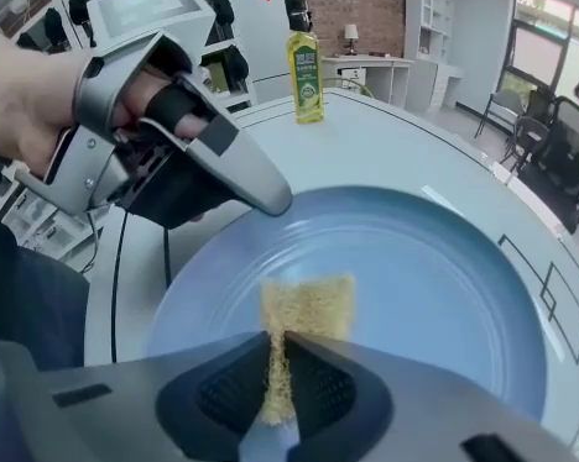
Tell me how far it is between the yellow sponge @ [311, 304] and the blue plate @ [441, 285].
Approximately 9.7cm

depth of the blue plate @ [441, 285]
Approximately 11.2cm

which one closer to camera, the surface at [178, 235] or the surface at [262, 203]?
The surface at [262, 203]

